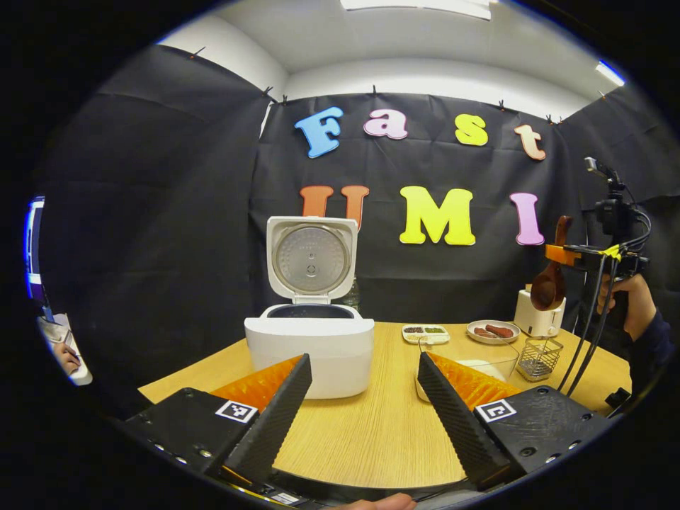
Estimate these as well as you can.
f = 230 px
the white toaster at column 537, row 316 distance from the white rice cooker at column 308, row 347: 702 mm.
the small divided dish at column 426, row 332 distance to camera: 675 mm.
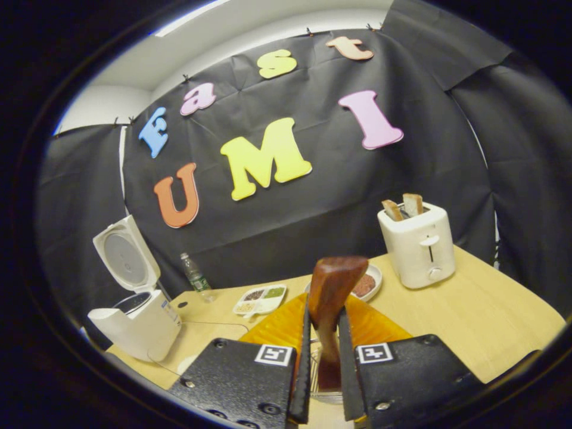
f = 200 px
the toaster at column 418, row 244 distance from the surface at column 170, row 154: 1116 mm.
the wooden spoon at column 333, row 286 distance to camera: 92 mm.
